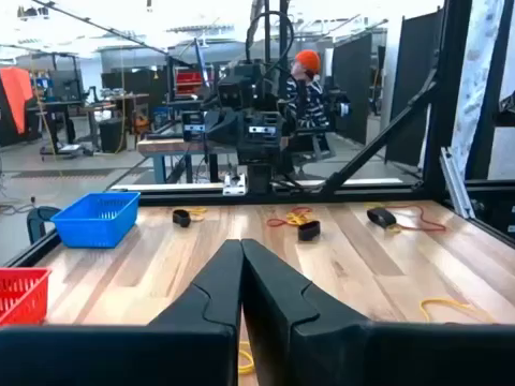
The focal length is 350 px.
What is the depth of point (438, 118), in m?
0.676
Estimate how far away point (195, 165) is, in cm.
332.6
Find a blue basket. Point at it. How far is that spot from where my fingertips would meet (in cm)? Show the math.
Where the fingertips would meet: at (243, 256), depth ≈ 11.0 cm
Blue basket: at (96, 221), depth ≈ 56.0 cm
Ahead = object depth - fingertip depth = 56.0 - 11.0 = 45.0 cm
Right of the fingertips ≈ -19.6 cm
Down from the fingertips ≈ 2.2 cm
Straight-line distance = √(ahead² + right² + down²) = √(45.0² + (-19.6)² + 2.2²) = 49.1 cm
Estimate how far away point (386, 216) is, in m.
0.612
